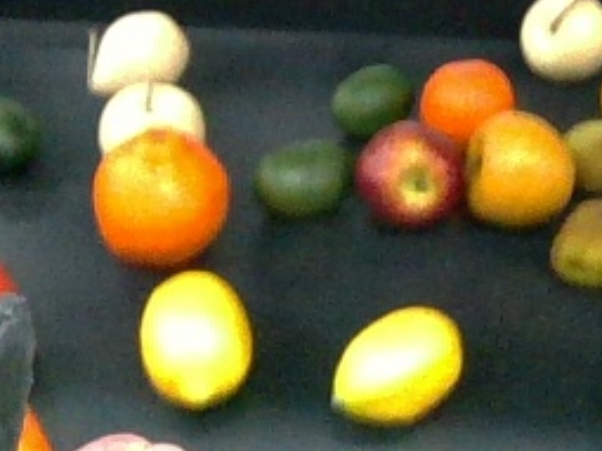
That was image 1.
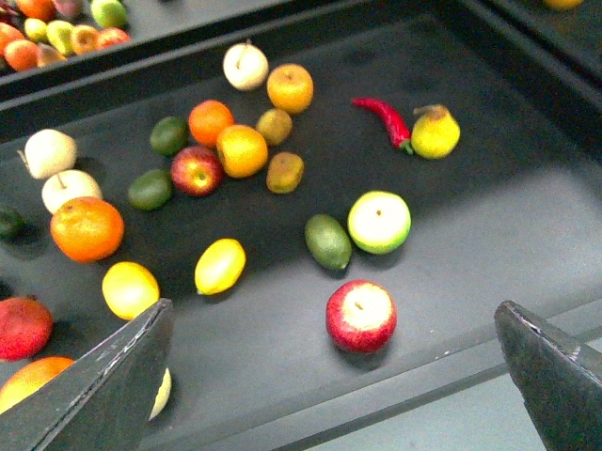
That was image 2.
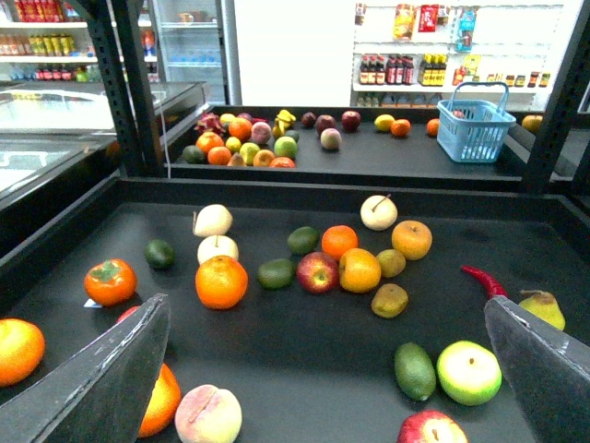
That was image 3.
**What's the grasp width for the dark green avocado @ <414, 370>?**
2.2 inches.

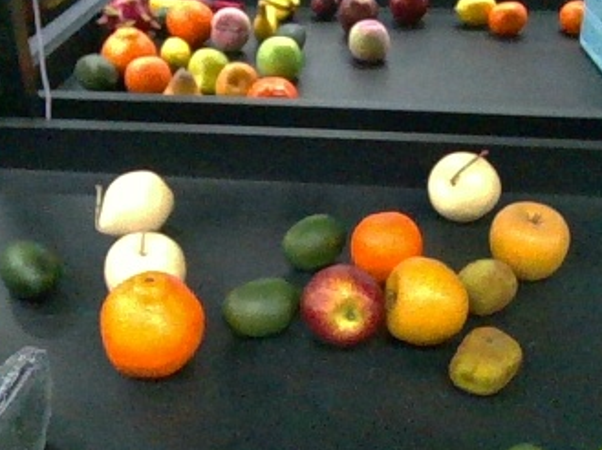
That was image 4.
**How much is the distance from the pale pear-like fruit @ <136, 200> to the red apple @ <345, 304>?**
12.0 inches.

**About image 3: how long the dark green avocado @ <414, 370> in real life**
3.3 inches.

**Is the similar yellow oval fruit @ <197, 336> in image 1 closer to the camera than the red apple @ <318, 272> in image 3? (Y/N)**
Y.

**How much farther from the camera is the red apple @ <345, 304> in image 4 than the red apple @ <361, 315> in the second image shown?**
11.5 inches.

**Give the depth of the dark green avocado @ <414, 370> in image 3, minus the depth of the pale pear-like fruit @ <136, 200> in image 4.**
-13.3 inches.

